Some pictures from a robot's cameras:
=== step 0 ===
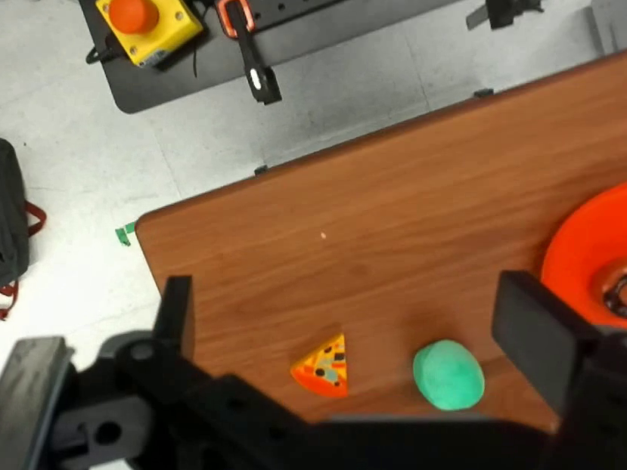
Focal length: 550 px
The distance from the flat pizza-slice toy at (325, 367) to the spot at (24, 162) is 1124 mm.
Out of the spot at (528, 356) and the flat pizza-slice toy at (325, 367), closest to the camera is the spot at (528, 356).
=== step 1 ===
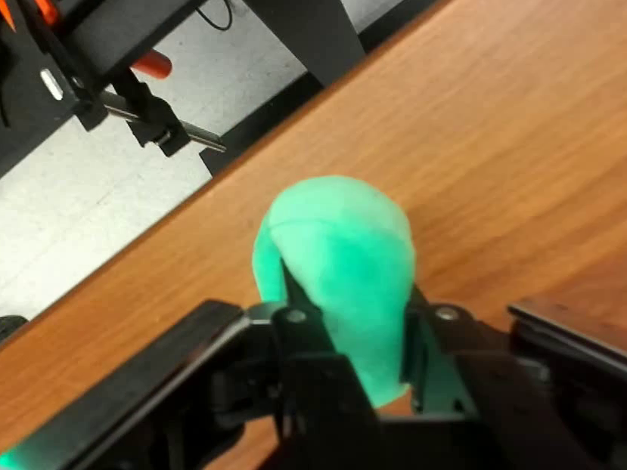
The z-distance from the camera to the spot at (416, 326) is 131 mm.
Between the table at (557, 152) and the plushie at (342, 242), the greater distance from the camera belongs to the table.
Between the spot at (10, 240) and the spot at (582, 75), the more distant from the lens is the spot at (10, 240).
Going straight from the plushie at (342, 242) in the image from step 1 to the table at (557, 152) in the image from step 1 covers 132 mm.
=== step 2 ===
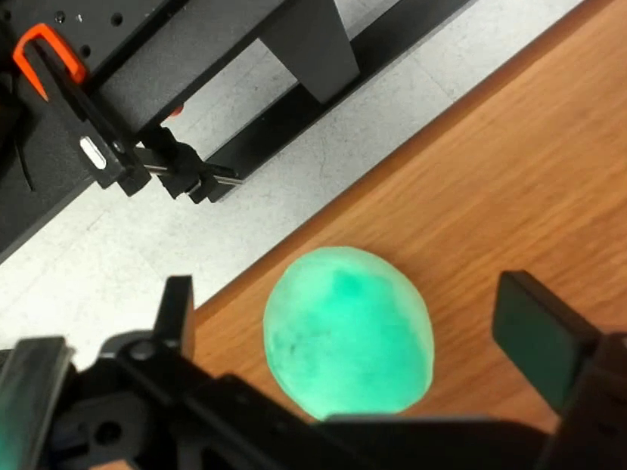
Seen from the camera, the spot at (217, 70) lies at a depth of 316 mm.
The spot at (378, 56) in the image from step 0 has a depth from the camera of 1302 mm.
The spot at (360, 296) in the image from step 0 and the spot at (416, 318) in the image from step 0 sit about 63 mm from each other.
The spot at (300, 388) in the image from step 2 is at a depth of 222 mm.
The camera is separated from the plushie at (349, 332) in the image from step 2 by 213 mm.
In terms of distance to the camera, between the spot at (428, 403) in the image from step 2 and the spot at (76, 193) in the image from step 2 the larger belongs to the spot at (76, 193) in the image from step 2.
